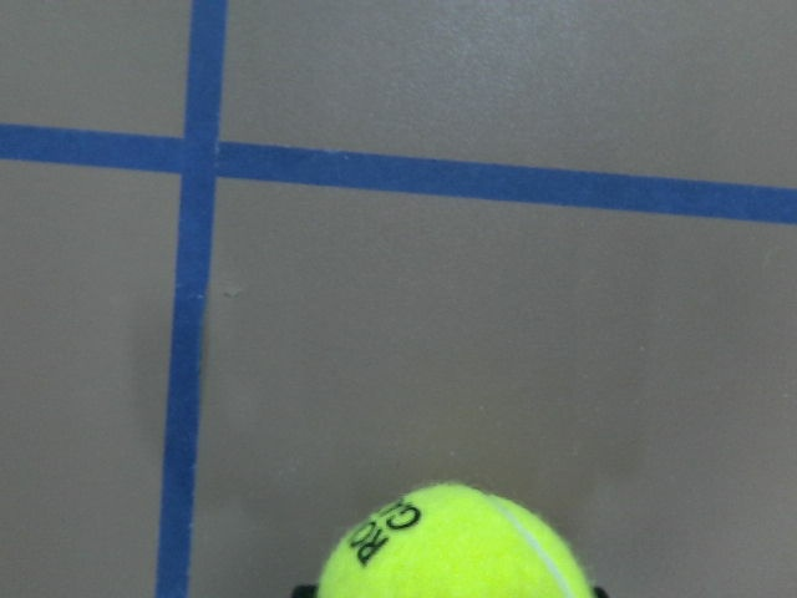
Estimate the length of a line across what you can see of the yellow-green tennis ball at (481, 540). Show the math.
Physical size ≈ 5.1 cm
Edge pixels: (340, 540), (563, 540)
Size in the image = 563 - 340 = 223 px
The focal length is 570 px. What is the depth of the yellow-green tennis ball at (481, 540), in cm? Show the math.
Distance = focal length · physical size / size in the image = 570 · 5.1 / 223 = 13.0 cm
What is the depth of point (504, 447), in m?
0.17
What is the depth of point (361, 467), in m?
0.17
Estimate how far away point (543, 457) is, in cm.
17.1
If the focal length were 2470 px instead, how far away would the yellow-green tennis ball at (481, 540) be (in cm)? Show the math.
Distance = focal length · physical size / size in the image = 2470 · 5.1 / 223 = 56.5 cm
